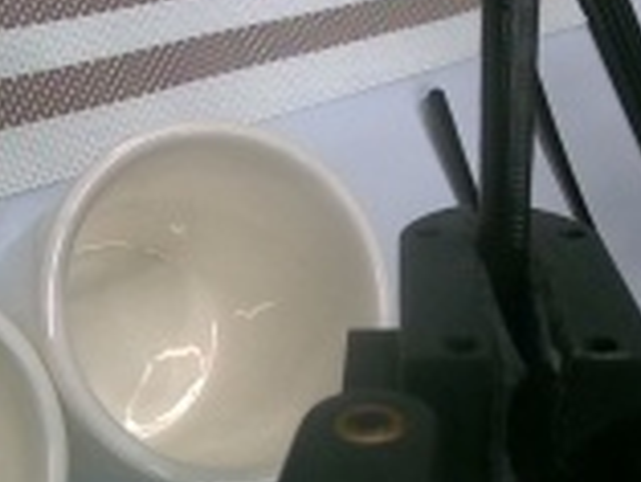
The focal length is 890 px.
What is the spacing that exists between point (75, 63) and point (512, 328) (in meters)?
0.15

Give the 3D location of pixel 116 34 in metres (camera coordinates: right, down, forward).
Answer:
(-0.050, -0.051, 0.225)

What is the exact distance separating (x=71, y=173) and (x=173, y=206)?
0.04 metres

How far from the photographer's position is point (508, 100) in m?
0.09

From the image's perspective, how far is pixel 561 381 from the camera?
0.251ft

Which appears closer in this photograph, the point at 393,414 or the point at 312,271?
the point at 393,414

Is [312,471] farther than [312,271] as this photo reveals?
No

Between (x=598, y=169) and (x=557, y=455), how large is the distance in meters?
0.25

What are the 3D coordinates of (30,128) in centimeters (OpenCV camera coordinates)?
(-6.6, -2.6, 20.9)

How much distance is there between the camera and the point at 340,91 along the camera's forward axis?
10.16 inches

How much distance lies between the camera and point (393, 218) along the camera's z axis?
0.849 ft

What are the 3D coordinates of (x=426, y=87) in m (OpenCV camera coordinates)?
(0.034, -0.048, 0.275)

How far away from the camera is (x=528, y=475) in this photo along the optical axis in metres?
0.09

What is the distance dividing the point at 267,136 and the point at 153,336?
2.69 inches

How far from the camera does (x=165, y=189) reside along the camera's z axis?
0.519 ft

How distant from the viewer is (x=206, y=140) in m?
0.15

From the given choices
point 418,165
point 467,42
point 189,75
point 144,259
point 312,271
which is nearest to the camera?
point 312,271

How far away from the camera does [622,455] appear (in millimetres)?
77

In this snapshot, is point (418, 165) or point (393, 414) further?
point (418, 165)

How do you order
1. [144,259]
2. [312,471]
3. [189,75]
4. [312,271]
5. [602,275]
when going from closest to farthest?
[312,471] → [602,275] → [312,271] → [144,259] → [189,75]

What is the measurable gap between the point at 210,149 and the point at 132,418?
0.244 ft

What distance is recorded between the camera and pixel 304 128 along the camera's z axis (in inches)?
9.80

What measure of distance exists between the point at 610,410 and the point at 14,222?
6.27 inches
